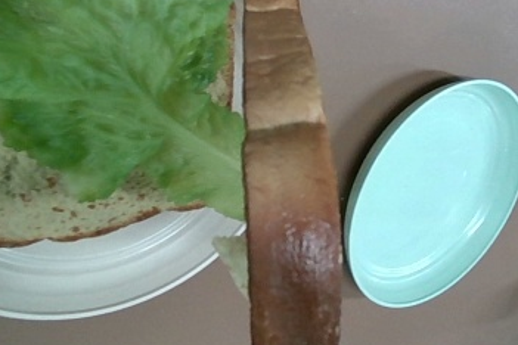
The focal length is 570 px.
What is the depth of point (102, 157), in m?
0.189
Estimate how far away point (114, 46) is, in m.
0.173
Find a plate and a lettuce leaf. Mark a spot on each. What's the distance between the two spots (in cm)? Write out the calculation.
Plate: pixel (439, 182), depth ≈ 47.9 cm
Lettuce leaf: pixel (90, 37), depth ≈ 17.2 cm
Difference in the image plane ≈ 17.5 cm
Depth difference = 47.9 - 17.2 = 30.7 cm
Straight-line distance = sqrt(difference in the image plane^2 + depth difference^2) = sqrt(17.5^2 + 30.7^2) = 35.3 cm
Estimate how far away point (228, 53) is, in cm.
20.9
